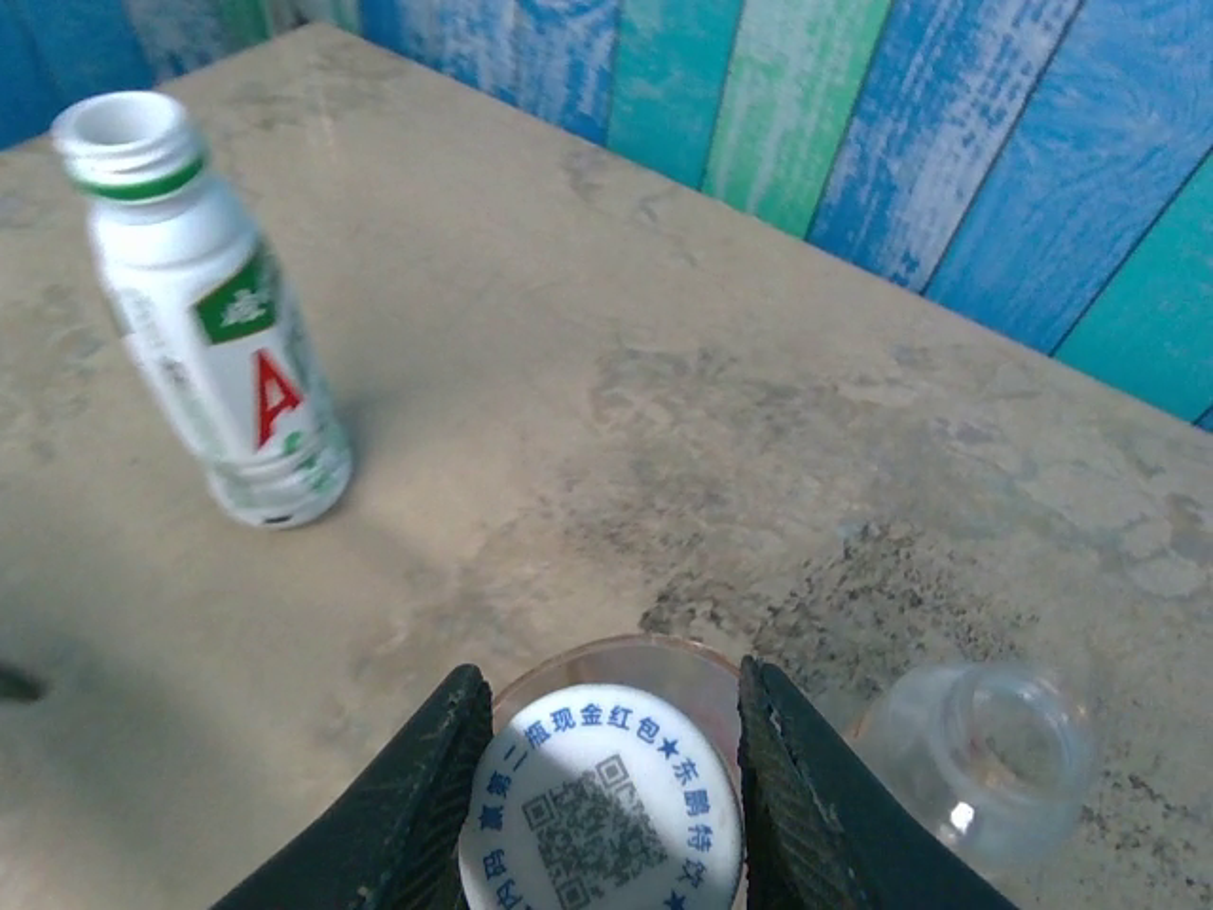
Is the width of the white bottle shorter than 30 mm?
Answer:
Nope
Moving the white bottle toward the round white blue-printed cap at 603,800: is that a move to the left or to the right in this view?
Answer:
Right
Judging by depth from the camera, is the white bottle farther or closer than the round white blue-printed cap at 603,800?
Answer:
Farther
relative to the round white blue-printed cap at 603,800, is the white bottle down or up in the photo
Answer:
Up
